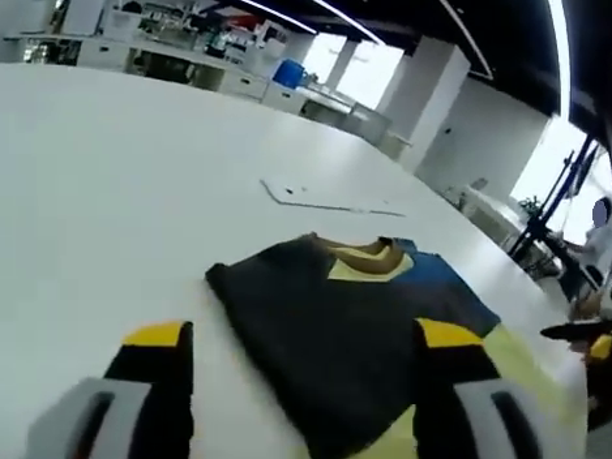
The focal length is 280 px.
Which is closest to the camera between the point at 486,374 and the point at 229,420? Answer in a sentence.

Weighing the point at 486,374 against the point at 229,420 for camera distance, the nearer is the point at 486,374.

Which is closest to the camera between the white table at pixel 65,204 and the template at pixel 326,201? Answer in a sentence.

Weighing the white table at pixel 65,204 against the template at pixel 326,201 for camera distance, the nearer is the white table.

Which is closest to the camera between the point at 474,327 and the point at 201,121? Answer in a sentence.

Weighing the point at 474,327 against the point at 201,121 for camera distance, the nearer is the point at 474,327.

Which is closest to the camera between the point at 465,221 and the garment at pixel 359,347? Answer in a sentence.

Weighing the point at 465,221 against the garment at pixel 359,347 for camera distance, the nearer is the garment at pixel 359,347.

